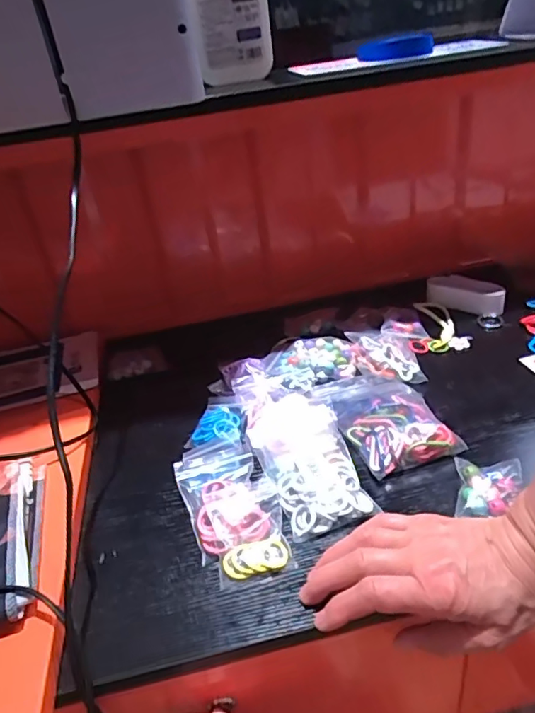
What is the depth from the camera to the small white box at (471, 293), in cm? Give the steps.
Opposite edges: (426, 285), (504, 304)
True span across the line of sight: about 10.7 cm
Span in pixels = sqrt((504 - 426)^2 + (304 - 285)^2) = 80 px
Focal length: about 520 px
Distance from the camera = focal length * true span / span in pixels = 520 * 10.7 / 80 = 69.5 cm
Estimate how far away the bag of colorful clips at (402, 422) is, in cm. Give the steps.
Opposite edges: (320, 390), (466, 450)
True span across the line of sight: about 15.7 cm
Span in pixels = sqrt((466 - 320)^2 + (450 - 390)^2) = 158 px
Distance from the camera = focal length * true span / span in pixels = 520 * 15.7 / 158 = 51.7 cm
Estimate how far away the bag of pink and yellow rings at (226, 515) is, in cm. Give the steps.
Opposite edges: (212, 443), (258, 584)
True span across the line of sight: about 12.8 cm
Span in pixels = sqrt((258 - 212)^2 + (584 - 443)^2) = 148 px
Distance from the camera = focal length * true span / span in pixels = 520 * 12.8 / 148 = 45.0 cm
